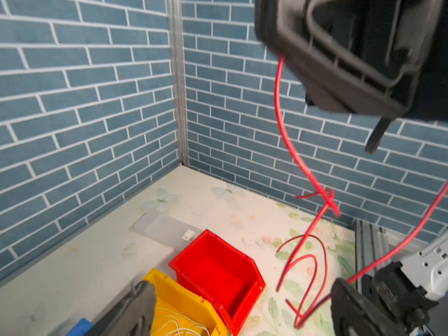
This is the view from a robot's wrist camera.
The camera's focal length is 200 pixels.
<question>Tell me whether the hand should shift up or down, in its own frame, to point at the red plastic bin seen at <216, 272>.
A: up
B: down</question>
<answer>B</answer>
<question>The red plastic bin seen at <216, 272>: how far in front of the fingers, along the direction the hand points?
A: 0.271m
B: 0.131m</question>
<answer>A</answer>
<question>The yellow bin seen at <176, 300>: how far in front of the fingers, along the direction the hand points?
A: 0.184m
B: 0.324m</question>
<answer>A</answer>
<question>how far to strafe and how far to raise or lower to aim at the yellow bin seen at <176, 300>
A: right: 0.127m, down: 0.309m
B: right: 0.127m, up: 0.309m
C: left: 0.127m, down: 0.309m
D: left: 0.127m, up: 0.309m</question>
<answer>C</answer>
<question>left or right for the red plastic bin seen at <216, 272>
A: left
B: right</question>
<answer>A</answer>
